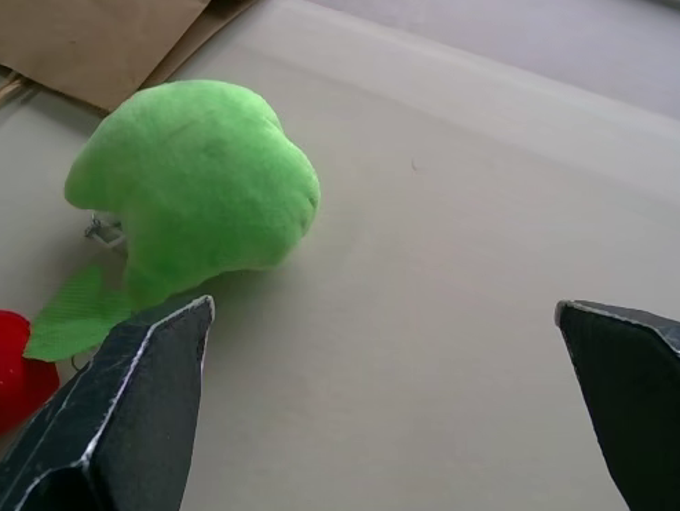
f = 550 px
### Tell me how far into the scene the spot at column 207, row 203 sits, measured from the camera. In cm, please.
Seen from the camera, the spot at column 207, row 203 lies at a depth of 18.4 cm.

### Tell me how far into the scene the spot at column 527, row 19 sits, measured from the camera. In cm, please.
Seen from the camera, the spot at column 527, row 19 lies at a depth of 32.2 cm.

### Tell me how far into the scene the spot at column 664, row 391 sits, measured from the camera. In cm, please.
Seen from the camera, the spot at column 664, row 391 lies at a depth of 7.2 cm.

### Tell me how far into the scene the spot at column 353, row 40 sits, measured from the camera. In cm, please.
Seen from the camera, the spot at column 353, row 40 lies at a depth of 30.4 cm.

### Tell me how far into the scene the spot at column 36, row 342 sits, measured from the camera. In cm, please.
Seen from the camera, the spot at column 36, row 342 lies at a depth of 18.2 cm.

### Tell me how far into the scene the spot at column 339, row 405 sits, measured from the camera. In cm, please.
Seen from the camera, the spot at column 339, row 405 lies at a depth of 19.3 cm.

